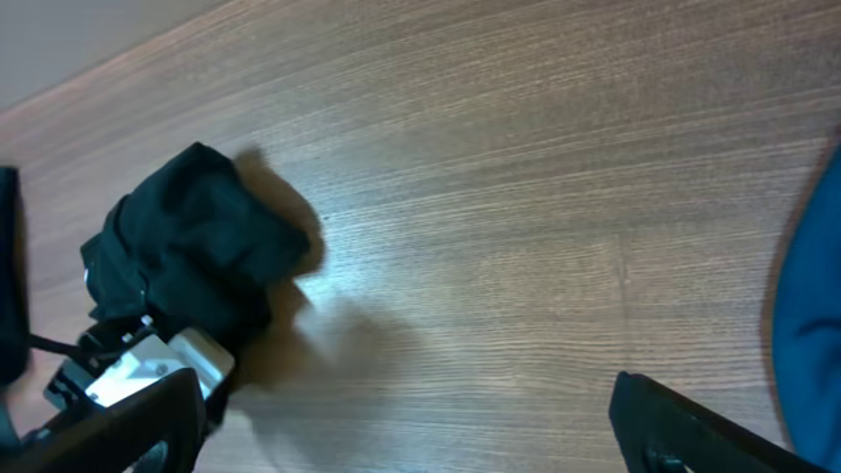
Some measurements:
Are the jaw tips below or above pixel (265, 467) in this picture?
above
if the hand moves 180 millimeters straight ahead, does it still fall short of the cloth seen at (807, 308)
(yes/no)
no
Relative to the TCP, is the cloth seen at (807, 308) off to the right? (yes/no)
yes
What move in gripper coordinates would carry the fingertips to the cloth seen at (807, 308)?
right by 214 millimeters, down by 61 millimeters, forward by 124 millimeters
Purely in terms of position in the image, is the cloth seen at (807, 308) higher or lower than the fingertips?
higher
